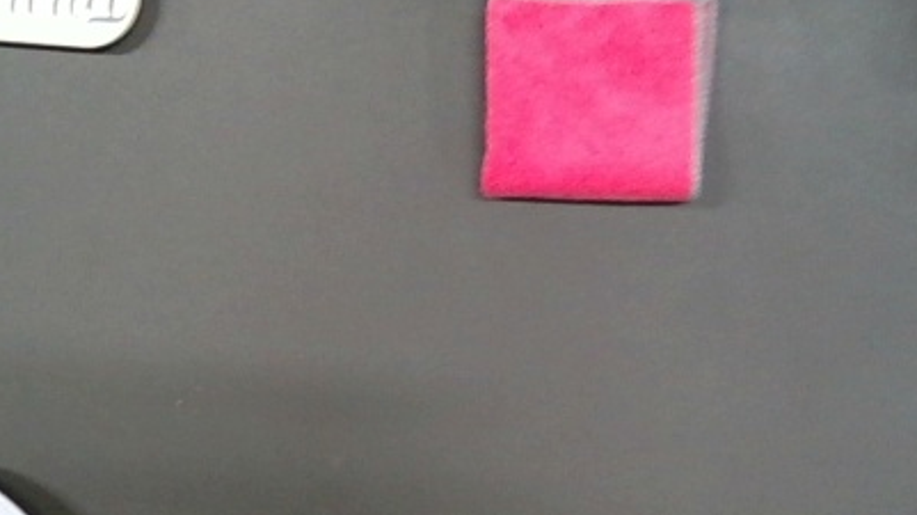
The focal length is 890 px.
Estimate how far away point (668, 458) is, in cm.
53.5
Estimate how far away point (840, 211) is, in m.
0.490
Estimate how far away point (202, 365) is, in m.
0.578
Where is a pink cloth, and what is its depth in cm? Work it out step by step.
Position in the image: (595, 74)
Opposite edges: (488, 89), (707, 95)
Size in the image = sqrt((707 - 488)^2 + (95 - 89)^2) = 219 px
Actual size ≈ 11.9 cm
Depth = focal length * actual size / size in the image = 890 * 11.9 / 219 = 48.4 cm
